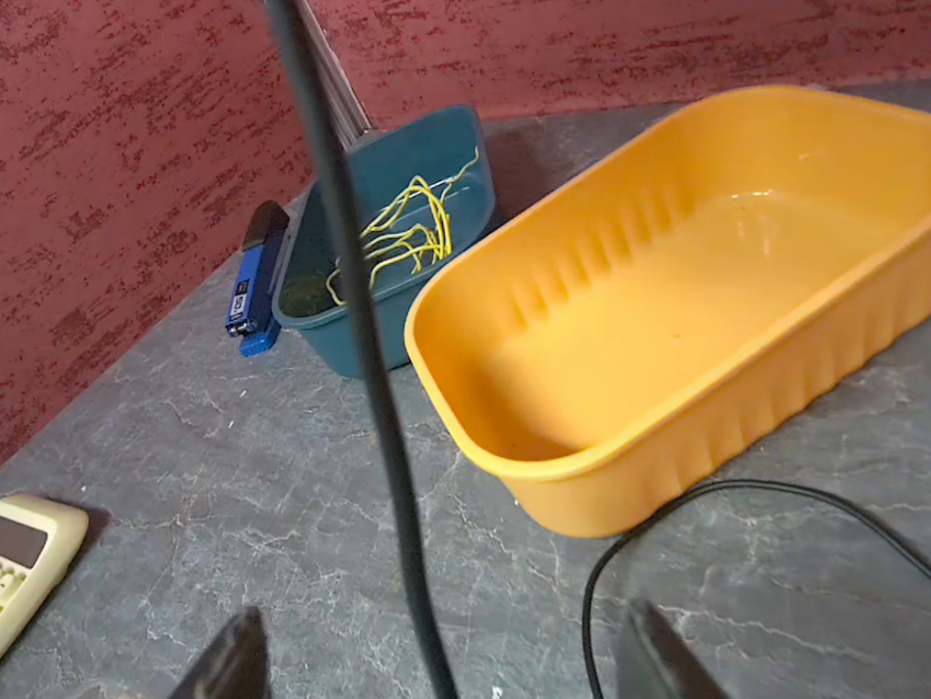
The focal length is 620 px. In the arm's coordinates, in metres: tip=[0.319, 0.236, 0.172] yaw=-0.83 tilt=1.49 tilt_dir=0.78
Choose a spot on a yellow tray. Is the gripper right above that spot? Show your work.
Yellow tray: pixel (662, 310)
Where the gripper would land: below the image
Error right in the image ~ 0.073 m
Error up in the image ~ 0.233 m
Image right, in the arm's axes = (cos(yaw), sin(yaw)) = (cos(-0.83), sin(-0.83)) = (0.675, -0.738)
Image up, in the arm's axes = (-sin(yaw), cos(yaw)) = (0.738, 0.675)
Move = error right * image right + error up * image up = 0.073 * (0.675, -0.738) + 0.233 * (0.738, 0.675) = (0.221, 0.103) m
New position = tip + move = (0.319, 0.236) + (0.221, 0.103) = (0.540, 0.339) m
Length of the move = sqrt(0.221**2 + 0.103**2) = 0.244 m
Lined up (within 0.02 m)? 0.244 >= 0.02, so no
